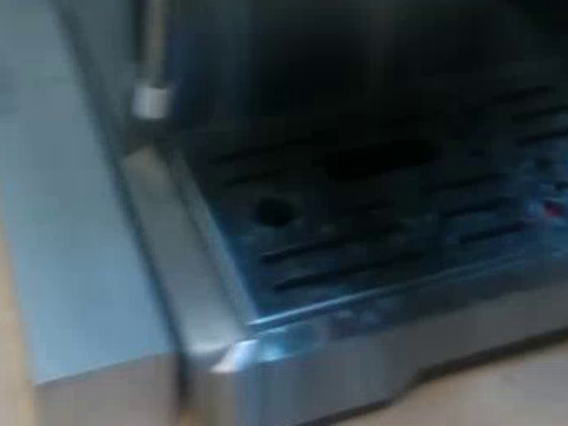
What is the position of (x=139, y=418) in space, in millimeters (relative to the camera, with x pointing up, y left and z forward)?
(-78, 55, 381)

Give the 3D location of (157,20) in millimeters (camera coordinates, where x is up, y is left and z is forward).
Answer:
(75, 49, 388)

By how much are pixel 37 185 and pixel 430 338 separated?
17.4 cm

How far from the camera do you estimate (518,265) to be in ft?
1.309

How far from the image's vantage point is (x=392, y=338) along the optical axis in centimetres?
37.8

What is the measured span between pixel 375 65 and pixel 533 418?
16.6cm

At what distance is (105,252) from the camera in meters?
0.396

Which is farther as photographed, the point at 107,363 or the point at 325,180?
the point at 325,180

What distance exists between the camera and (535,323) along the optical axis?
1.345 feet

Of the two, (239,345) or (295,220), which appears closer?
(239,345)

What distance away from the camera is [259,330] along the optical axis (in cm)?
36.2

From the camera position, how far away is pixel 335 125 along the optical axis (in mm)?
449

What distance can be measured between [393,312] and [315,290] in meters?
0.030

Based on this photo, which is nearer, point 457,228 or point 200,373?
point 200,373

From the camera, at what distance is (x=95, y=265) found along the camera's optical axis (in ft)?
1.284

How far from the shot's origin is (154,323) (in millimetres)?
372

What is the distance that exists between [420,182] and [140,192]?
0.117 metres

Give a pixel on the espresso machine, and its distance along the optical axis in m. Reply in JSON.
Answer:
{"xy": [398, 217], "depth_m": 0.411}
